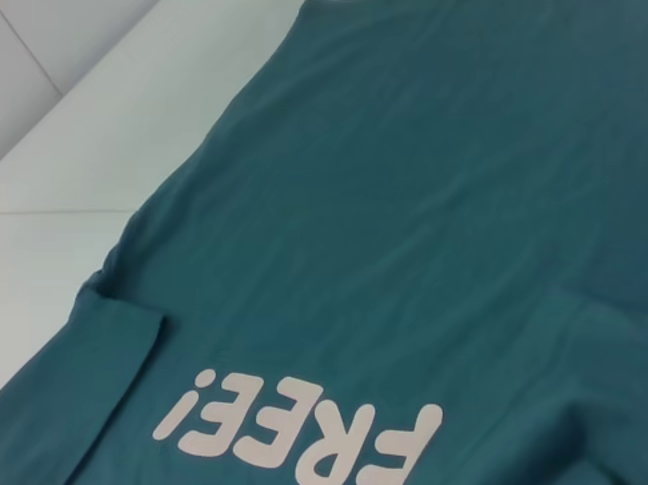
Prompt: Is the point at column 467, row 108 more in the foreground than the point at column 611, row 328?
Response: no

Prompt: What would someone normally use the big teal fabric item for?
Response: It looks like a shirt, which is worn on the upper body.

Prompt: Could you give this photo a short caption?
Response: A teal shirt with the word "FREE!" printed in pale letters lies on a white surface.

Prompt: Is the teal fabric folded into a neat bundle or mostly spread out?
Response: It is mostly spread out, with some wrinkles and a bunched-up area at the lower right.

